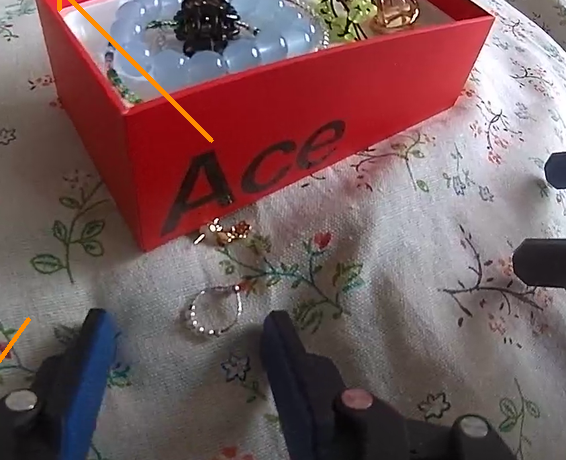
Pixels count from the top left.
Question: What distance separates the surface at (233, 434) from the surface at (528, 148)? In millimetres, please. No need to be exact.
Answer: 214 millimetres

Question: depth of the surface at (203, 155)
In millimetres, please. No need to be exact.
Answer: 105 millimetres

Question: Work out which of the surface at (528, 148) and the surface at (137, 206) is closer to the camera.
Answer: The surface at (137, 206)

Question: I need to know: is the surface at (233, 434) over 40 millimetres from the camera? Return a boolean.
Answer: True

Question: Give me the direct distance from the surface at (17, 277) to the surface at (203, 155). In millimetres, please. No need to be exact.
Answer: 69 millimetres

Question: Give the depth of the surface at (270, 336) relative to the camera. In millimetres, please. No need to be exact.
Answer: 107 millimetres

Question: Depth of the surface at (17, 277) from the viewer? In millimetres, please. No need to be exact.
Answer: 106 millimetres

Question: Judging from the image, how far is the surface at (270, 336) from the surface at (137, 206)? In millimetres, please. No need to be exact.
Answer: 50 millimetres

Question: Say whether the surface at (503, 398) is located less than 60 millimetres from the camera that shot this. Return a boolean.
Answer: False

